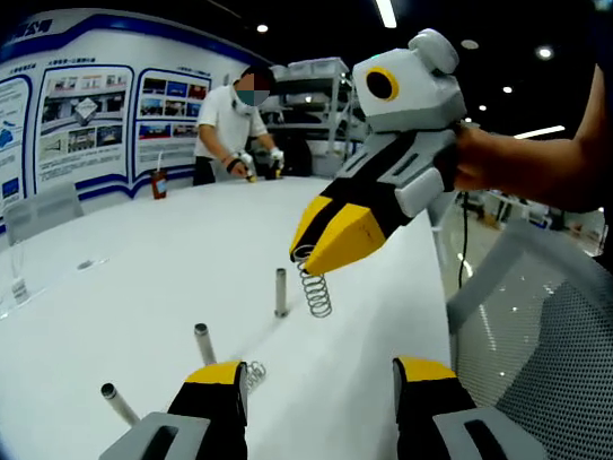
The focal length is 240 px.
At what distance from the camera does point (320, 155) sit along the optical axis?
2425mm

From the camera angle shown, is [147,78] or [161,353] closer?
[161,353]

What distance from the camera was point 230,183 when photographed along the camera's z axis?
132.1 centimetres

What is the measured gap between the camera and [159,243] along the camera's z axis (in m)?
0.440

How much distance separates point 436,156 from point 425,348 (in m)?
0.201

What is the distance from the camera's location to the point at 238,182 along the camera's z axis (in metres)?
1.343

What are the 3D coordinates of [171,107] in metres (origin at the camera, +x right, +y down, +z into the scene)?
(-1.351, -1.248, 1.891)

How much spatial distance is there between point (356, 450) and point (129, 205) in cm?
106.3

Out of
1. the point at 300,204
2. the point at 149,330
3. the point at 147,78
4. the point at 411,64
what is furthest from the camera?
the point at 147,78

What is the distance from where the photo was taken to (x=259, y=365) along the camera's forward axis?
186 mm

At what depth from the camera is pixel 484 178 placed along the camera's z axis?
0.548ft

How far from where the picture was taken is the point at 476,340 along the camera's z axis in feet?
0.675

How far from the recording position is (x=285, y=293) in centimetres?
25.4

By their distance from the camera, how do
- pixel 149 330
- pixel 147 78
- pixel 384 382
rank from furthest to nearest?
pixel 147 78 → pixel 149 330 → pixel 384 382

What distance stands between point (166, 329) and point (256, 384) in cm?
12.5

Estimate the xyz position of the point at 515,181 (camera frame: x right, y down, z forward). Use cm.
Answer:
(20.1, -5.3, 16.3)

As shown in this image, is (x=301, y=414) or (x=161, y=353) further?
(x=161, y=353)

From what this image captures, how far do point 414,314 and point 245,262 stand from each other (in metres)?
0.275

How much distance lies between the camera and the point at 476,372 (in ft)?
0.551

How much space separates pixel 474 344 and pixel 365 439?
0.582 ft

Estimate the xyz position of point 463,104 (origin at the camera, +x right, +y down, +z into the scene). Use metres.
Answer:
(0.119, -0.100, 0.137)

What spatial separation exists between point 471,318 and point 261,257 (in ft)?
1.136

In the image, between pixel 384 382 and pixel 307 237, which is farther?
pixel 384 382
